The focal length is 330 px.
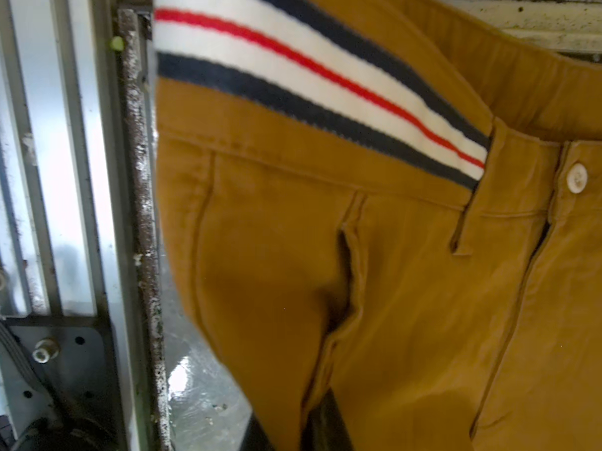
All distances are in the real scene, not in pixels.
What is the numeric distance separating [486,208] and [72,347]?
24.9 centimetres

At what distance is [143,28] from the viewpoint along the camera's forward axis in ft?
0.60

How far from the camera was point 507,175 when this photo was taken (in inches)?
5.72

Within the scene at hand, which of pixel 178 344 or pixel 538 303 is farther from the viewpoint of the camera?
pixel 178 344

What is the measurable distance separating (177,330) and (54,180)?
0.375ft

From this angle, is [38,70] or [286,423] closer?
[286,423]

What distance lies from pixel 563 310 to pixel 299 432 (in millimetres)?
185

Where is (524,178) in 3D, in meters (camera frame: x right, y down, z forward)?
(0.099, -0.020, 0.151)

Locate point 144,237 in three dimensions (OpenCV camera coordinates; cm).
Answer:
(-10.6, 0.7, 22.0)

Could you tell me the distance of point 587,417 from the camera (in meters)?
0.21

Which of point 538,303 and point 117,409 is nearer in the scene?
point 538,303

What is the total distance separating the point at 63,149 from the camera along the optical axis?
0.601 ft

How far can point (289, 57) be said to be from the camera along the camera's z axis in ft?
0.22

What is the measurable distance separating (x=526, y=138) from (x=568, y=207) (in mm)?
46

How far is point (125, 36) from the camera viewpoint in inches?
7.24

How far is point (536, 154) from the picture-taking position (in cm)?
15.2

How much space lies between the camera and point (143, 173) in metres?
0.21

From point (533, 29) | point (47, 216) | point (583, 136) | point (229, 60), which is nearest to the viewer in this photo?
point (229, 60)

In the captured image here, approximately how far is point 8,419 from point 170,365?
0.10 metres

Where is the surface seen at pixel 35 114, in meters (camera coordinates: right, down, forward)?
(-0.147, -0.058, 0.177)

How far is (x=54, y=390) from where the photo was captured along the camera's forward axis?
220 mm

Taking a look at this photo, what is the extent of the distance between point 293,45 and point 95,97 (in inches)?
6.34

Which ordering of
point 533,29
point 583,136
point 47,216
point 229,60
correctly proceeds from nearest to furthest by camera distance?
point 229,60 < point 583,136 < point 47,216 < point 533,29
